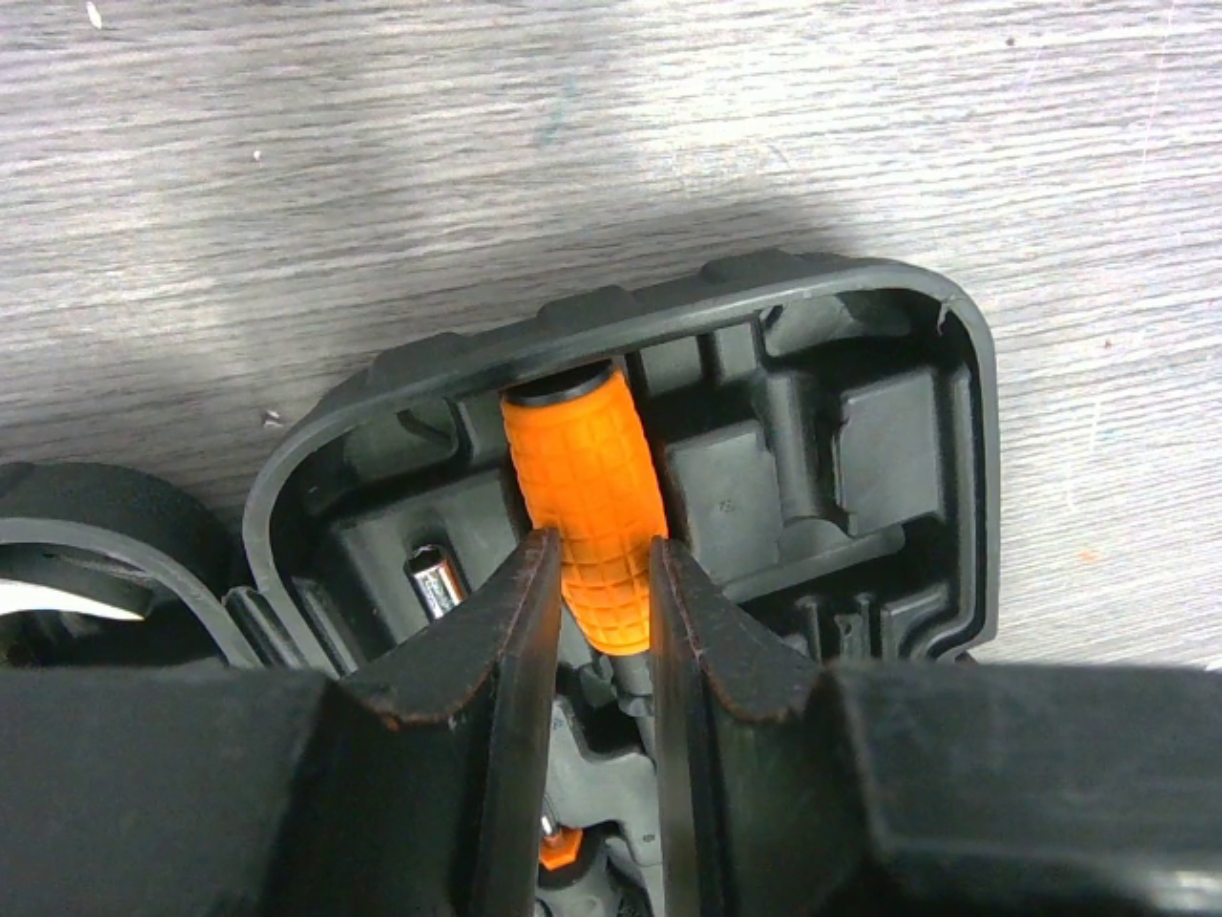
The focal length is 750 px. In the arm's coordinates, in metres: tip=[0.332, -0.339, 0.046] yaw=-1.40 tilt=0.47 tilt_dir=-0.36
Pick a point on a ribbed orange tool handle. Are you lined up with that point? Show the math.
Ribbed orange tool handle: at (583, 463)
Spot straight below the gripper: (600, 547)
Error right in the picture ≈ -0.005 m
Error up in the picture ≈ 0.020 m
Picture right, in the arm's axes = (cos(yaw), sin(yaw)) = (cos(-1.40), sin(-1.40)) = (0.170, -0.985)
Picture up, in the arm's axes = (-sin(yaw), cos(yaw)) = (0.985, 0.170)
Move = error right × picture right + error up × picture up = -0.005 × (0.170, -0.985) + 0.020 × (0.985, 0.170) = (0.019, 0.008) m
Target = tip + move = (0.332, -0.339) + (0.019, 0.008) = (0.351, -0.331) m
Length of the move = √(0.019² + 0.008²) = 0.021 m
Lined up (within 0.02 m)? 0.021 ≥ 0.02, so no
